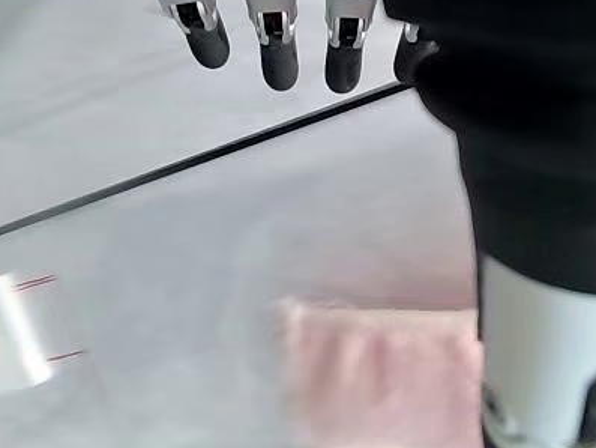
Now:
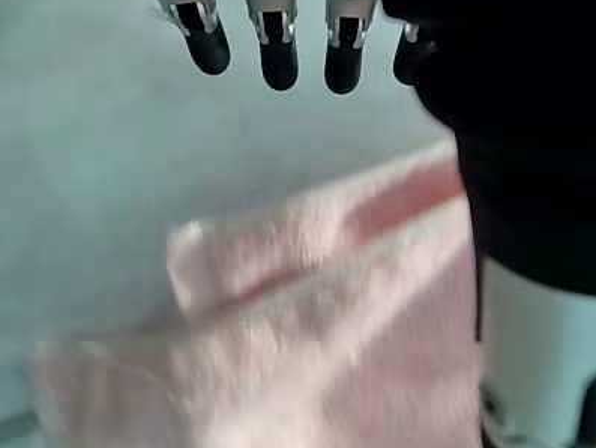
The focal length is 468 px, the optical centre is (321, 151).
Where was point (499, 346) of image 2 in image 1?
on the gripper
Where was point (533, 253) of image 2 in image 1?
on the gripper
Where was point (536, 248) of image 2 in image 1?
on the gripper
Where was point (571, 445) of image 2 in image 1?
on the gripper
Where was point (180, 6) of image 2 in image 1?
on the gripper
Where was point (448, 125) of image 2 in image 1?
on the gripper
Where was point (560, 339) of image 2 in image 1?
on the gripper
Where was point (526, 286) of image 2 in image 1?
on the gripper
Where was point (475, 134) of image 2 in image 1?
on the gripper
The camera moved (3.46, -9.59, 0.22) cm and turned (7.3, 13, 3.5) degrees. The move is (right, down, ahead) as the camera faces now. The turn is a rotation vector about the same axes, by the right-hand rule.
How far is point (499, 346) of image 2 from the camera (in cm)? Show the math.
Match in image 1: it moves with the camera, so can't triangulate
Depth ≈ 8.8 cm
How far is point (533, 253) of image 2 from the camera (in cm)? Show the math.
Match in image 1: it moves with the camera, so can't triangulate
Depth ≈ 7.4 cm
